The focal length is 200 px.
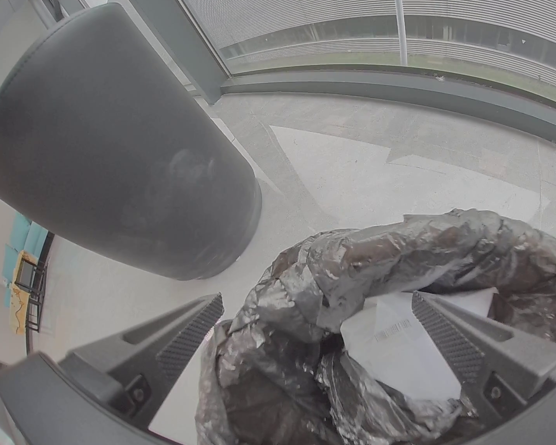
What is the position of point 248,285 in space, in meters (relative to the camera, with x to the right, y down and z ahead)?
(-0.058, 0.120, 0.383)

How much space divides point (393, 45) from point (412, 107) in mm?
172

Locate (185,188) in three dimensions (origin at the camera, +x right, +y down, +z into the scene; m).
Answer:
(-0.125, -0.042, 0.260)

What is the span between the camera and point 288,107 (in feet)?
1.778

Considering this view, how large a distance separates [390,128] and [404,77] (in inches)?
6.13

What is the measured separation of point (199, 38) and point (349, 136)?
29.92 inches

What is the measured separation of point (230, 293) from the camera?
393 mm

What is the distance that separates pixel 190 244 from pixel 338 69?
58.3 centimetres

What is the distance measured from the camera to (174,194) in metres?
0.251

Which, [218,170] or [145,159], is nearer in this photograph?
[145,159]

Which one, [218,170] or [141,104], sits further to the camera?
[218,170]

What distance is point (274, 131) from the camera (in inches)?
20.55

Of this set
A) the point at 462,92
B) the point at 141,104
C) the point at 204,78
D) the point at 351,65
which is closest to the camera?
the point at 141,104

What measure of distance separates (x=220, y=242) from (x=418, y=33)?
1.991ft

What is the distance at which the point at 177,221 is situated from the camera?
0.885ft

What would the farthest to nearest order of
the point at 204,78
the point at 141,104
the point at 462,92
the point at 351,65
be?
the point at 204,78 → the point at 351,65 → the point at 462,92 → the point at 141,104

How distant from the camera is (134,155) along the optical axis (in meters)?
0.197

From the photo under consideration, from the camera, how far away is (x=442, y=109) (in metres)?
0.307

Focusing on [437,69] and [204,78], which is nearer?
[437,69]

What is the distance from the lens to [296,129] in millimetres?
486

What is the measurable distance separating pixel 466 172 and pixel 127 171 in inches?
19.92

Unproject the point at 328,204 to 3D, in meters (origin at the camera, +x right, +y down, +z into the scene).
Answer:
(0.094, -0.034, 0.366)

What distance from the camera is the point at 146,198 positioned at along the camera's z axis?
0.226 m
